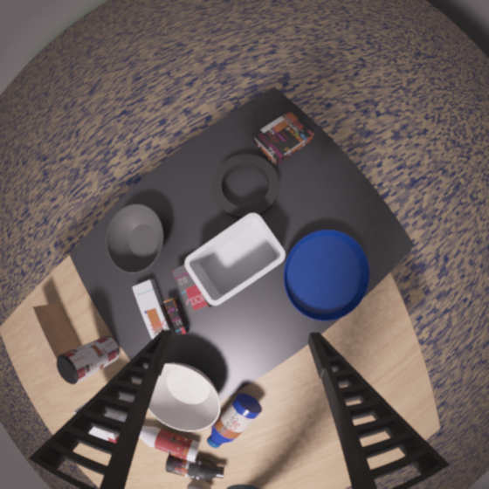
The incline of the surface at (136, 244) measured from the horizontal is 0°.
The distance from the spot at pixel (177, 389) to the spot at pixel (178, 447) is 0.13 m.
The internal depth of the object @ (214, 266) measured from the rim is 0.06 m.
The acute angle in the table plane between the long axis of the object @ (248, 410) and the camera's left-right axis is 58°.
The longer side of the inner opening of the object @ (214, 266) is 0.11 m.
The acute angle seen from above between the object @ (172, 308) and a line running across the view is 69°.
